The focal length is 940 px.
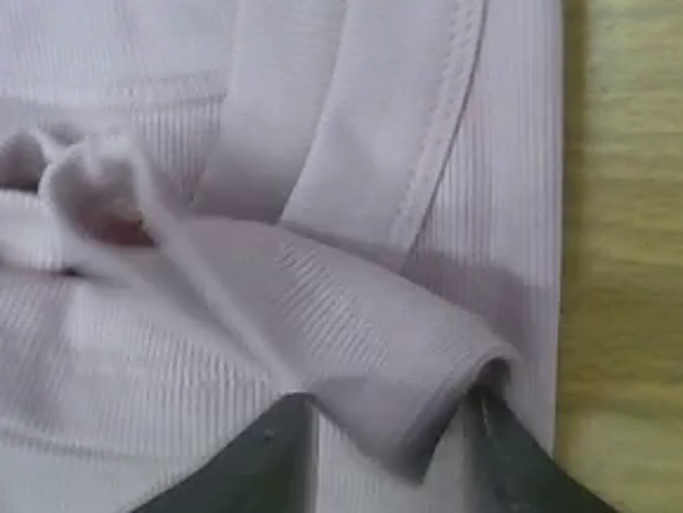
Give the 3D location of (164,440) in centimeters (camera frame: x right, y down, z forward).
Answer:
(-3.7, 3.9, 19.7)

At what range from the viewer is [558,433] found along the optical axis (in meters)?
0.179

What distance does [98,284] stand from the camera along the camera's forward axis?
201 millimetres

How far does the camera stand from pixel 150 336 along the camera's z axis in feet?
0.636

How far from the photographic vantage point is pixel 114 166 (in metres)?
0.206

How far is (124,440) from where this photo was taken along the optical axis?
0.199 m

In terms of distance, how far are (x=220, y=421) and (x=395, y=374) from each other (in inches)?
1.70

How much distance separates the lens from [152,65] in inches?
7.88

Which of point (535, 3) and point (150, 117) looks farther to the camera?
point (150, 117)

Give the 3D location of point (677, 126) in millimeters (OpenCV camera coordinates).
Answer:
(58, -22, 157)

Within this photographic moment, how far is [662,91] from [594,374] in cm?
5.4

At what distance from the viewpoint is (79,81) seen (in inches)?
8.13

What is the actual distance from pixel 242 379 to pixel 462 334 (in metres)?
0.048

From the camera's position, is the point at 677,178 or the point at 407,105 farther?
the point at 407,105

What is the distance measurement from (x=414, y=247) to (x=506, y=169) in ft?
0.083

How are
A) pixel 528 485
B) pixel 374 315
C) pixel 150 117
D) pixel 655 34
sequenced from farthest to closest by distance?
pixel 150 117 > pixel 374 315 > pixel 655 34 > pixel 528 485

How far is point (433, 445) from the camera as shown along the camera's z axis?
0.553 ft

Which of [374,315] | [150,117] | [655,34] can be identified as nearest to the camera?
[655,34]

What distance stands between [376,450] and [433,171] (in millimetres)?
55

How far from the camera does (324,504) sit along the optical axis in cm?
20.3

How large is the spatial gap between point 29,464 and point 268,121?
9.9 cm

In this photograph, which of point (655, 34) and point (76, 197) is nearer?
point (655, 34)

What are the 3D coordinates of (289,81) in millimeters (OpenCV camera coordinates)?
(-10, -35, 191)
